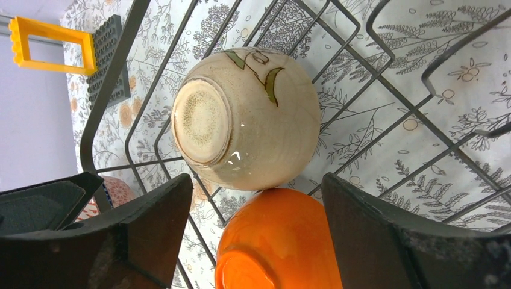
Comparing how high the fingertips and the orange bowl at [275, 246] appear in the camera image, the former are higher.
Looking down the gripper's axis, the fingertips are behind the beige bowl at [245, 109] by 3.2 cm.
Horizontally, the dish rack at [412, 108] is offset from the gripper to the right.
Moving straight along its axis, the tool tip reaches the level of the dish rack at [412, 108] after 5.0 cm.
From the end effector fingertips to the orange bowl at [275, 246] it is 4.8 cm.
